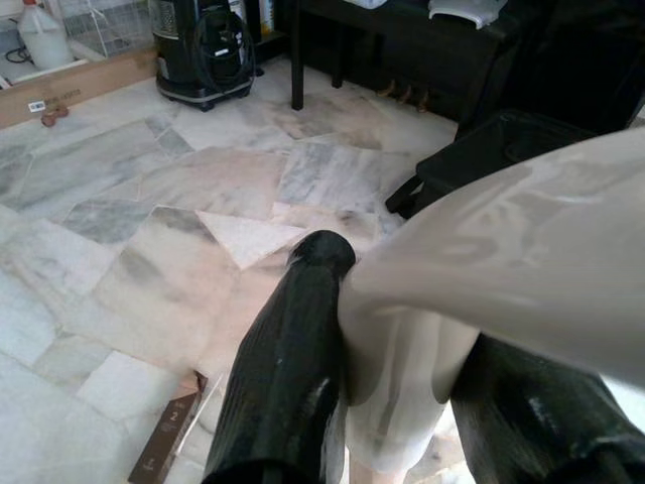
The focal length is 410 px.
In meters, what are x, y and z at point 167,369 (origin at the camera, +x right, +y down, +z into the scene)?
(-0.315, 0.278, 0.821)

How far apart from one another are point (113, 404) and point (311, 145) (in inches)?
38.16

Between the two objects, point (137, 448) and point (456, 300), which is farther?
point (137, 448)

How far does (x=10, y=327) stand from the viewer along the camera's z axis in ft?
2.84

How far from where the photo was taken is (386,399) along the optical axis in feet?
0.24

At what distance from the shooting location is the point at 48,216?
1.09 m

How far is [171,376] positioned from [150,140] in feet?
2.84

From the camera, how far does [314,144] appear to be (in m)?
1.41

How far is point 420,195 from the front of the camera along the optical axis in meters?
0.98

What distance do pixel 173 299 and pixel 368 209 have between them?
58.9 centimetres

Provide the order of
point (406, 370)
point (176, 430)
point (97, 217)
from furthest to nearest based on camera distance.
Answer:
point (97, 217) > point (176, 430) > point (406, 370)

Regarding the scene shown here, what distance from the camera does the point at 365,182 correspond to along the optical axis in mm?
1283

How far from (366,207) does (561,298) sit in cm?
113.9

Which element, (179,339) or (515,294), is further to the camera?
(179,339)

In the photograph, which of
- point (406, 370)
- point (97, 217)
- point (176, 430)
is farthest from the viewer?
point (97, 217)

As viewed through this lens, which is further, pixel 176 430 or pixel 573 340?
pixel 176 430

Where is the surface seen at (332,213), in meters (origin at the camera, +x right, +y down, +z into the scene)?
(0.028, -0.058, 1.172)

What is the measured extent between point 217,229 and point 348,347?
106.7 cm

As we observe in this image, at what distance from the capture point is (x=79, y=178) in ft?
3.97

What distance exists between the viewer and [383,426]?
81mm

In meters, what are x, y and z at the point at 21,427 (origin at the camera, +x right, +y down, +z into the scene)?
(-0.551, 0.357, 0.739)

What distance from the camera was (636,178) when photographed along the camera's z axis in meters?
0.07

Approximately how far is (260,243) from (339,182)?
0.35 meters
